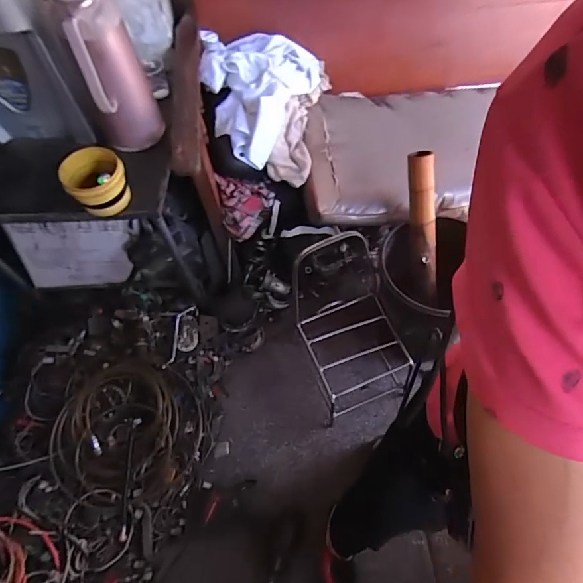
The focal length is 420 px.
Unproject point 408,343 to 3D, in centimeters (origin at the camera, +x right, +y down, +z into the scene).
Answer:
(35.2, 15.7, 124.4)

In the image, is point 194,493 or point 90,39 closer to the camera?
point 90,39

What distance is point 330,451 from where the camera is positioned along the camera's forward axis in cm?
117.4

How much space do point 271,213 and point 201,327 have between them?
0.42 metres

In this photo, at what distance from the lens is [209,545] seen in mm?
1062

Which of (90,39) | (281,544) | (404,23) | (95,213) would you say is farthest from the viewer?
(404,23)

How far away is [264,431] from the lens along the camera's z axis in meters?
1.22

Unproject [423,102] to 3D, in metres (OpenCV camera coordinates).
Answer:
(0.418, -0.593, 1.353)

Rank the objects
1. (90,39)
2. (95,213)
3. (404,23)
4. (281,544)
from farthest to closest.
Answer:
(404,23) → (281,544) → (95,213) → (90,39)

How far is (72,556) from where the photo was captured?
1.03 m

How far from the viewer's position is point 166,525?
3.530 feet

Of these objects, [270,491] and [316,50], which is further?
[316,50]

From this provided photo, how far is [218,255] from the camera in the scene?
1239mm

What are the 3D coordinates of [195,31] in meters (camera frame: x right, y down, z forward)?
(-0.267, -0.726, 1.226)

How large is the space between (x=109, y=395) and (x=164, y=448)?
0.24 meters

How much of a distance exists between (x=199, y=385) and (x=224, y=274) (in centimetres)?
34.1

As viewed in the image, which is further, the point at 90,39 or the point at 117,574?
the point at 117,574

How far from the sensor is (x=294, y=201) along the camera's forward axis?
119.0cm

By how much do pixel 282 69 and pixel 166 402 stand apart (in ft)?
3.29

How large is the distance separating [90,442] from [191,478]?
299 mm

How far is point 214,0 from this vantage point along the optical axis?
118.6cm

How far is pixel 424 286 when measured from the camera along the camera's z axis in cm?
114.0

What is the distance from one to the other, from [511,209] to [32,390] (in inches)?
56.52
